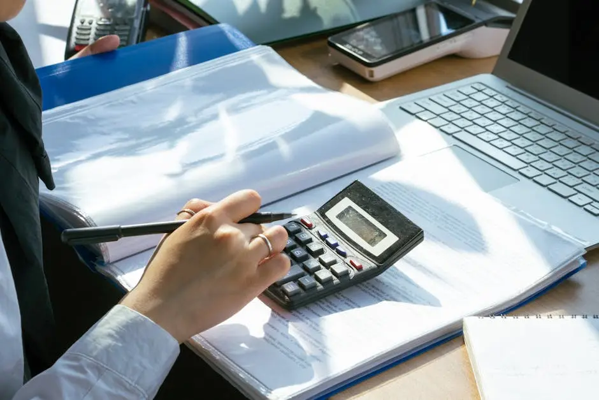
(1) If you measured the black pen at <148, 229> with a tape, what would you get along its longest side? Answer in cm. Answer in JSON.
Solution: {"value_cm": 15.6}
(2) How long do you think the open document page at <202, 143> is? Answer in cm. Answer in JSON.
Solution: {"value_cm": 25.6}
